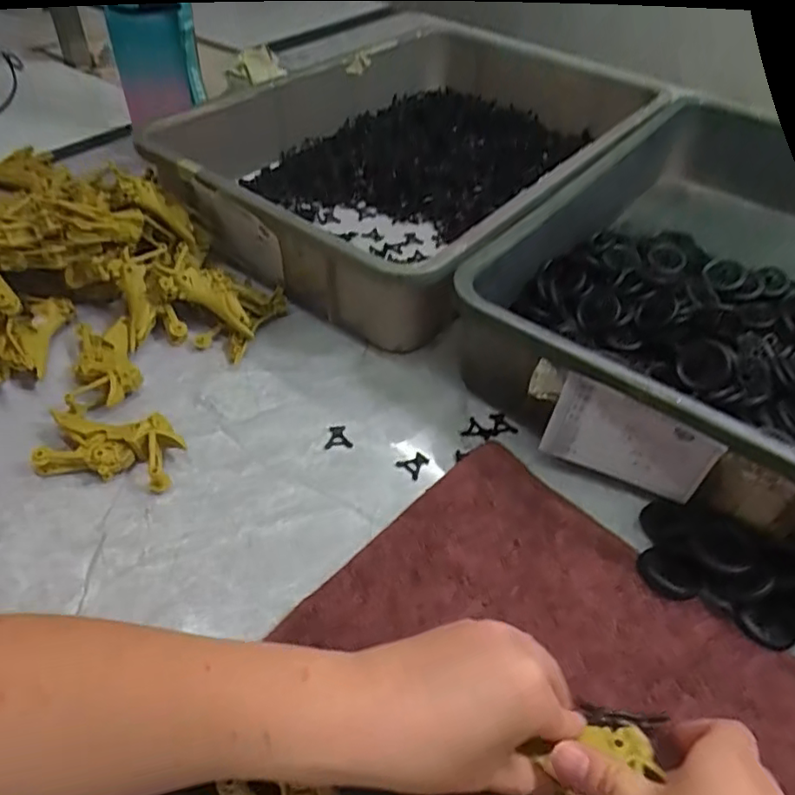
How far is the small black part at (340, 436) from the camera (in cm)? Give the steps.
Endpoints: (324, 445), (353, 445)
Physical size ≈ 2.2 cm
Size in pixels = 353 − 324 = 29 px
Focal length ≈ 630 px
Distance = focal length × physical size / size in pixels = 630 × 2.2 / 29 = 47.8 cm
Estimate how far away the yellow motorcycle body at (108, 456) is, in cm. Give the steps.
Endpoints: (31, 459), (170, 480)
Physical size ≈ 10.1 cm
Size in pixels = √((170 − 31)² + (480 − 459)²) = 141 px
Distance = focal length × physical size / size in pixels = 630 × 10.1 / 141 = 45.1 cm
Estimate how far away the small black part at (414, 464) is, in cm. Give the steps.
Endpoints: (396, 462), (417, 479)
Physical size ≈ 2.1 cm
Size in pixels = √((417 − 396)² + (479 − 462)²) = 27 px
Distance = focal length × physical size / size in pixels = 630 × 2.1 / 27 = 49.0 cm
